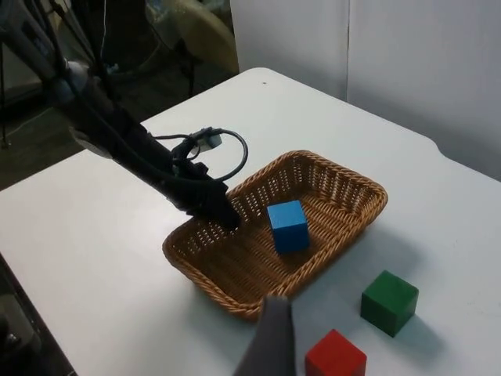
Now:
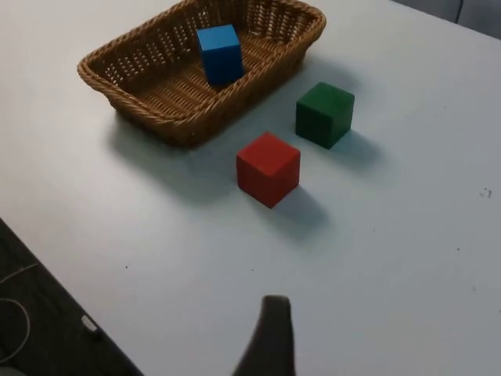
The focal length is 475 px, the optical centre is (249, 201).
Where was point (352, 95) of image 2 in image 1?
[416, 289]
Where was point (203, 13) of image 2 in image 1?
[272, 181]
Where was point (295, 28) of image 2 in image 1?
[358, 198]
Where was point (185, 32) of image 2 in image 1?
[256, 200]
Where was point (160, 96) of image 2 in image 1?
[233, 267]
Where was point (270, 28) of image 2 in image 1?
[334, 194]
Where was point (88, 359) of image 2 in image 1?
out of view
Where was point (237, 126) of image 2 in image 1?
[304, 302]
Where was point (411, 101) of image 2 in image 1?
[474, 282]
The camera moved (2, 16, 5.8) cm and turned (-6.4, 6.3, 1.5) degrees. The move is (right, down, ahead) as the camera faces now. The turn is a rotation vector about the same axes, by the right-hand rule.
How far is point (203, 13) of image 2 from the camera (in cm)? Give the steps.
In image 1: (272, 181)
Lens distortion: small
With the camera's turn undone = (272, 181) rotated by (6.4, -6.3, -1.5) degrees = (218, 127)
Disparity in y = 127 - 13 = 114 px
Pixels from centre = 127 - 201 = -74 px
Depth = (focal length × move down - pixels from centre × move ahead) / disparity = (475 × 16 - (-74) × 5.8) / 114 = (7600 - (-429.2)) / 114 = 8029.2 / 114 = 70.4 cm
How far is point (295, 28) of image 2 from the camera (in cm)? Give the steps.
In image 1: (358, 198)
Lens distortion: small
With the camera's turn undone = (358, 198) rotated by (6.4, -6.3, -1.5) degrees = (304, 143)
Disparity in y = 143 - 28 = 115 px
Pixels from centre = 143 - 201 = -58 px
Depth = (focal length × move down - pixels from centre × move ahead) / disparity = (475 × 16 - (-58) × 5.8) / 115 = (7600 - (-336.4)) / 115 = 7936.4 / 115 = 69.0 cm
